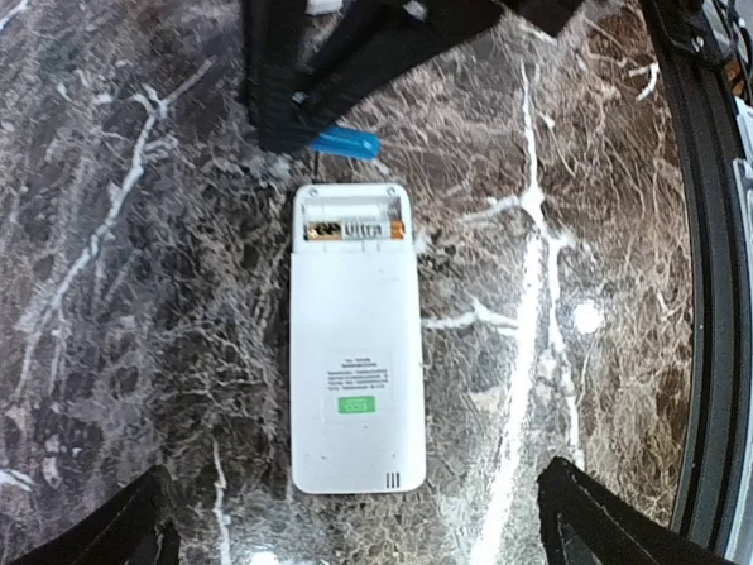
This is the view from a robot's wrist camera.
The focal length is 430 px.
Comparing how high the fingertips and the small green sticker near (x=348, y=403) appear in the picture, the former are lower.
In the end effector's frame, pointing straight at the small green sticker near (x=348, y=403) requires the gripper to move down.
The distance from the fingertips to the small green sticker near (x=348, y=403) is 7.5 centimetres.
